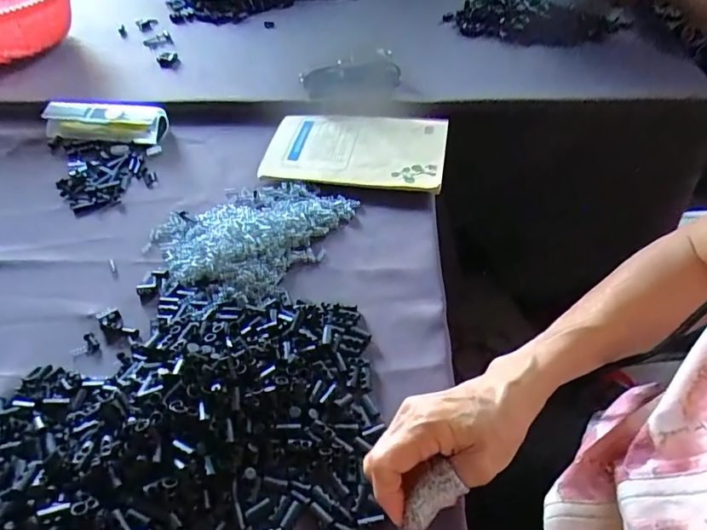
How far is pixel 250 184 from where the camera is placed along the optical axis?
0.573 metres

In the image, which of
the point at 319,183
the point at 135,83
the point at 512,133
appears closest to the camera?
the point at 319,183

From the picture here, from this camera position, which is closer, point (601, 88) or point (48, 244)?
point (48, 244)

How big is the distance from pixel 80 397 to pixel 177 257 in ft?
0.507

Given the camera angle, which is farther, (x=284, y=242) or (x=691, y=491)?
(x=284, y=242)

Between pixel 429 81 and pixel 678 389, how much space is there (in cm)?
71.7

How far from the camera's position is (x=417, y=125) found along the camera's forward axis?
615mm

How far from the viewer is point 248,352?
39.0 cm

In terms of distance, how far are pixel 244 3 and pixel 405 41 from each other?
0.906 ft

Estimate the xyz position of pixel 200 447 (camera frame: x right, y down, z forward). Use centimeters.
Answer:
(-10.6, 12.6, 34.0)

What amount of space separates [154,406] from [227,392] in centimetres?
5.1

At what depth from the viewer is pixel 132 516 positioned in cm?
31.0

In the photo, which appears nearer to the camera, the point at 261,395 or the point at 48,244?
the point at 261,395

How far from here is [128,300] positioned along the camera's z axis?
0.468m

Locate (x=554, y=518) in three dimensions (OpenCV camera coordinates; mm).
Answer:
(140, 176, 341)

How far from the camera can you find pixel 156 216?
0.549 metres

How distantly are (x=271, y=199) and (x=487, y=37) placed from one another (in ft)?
1.510

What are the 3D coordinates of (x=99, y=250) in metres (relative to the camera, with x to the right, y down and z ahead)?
(-0.266, -0.016, 0.515)

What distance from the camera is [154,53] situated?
78.4 centimetres

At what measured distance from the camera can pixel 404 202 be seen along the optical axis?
21.09 inches

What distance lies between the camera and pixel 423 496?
299mm

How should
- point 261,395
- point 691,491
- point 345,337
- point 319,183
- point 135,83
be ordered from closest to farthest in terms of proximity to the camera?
point 691,491 → point 261,395 → point 345,337 → point 319,183 → point 135,83

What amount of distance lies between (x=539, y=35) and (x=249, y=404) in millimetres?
707
